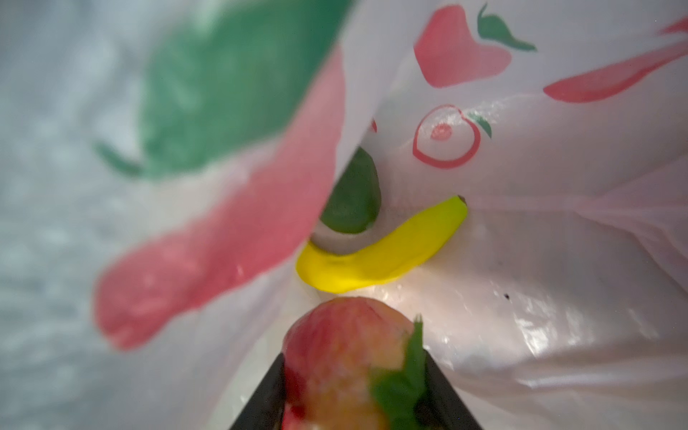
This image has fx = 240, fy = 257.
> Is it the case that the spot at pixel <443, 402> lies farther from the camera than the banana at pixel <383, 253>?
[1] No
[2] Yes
[1] No
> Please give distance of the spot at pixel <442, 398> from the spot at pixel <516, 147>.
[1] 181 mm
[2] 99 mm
[1] 181 mm
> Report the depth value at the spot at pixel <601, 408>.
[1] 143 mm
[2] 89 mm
[1] 143 mm
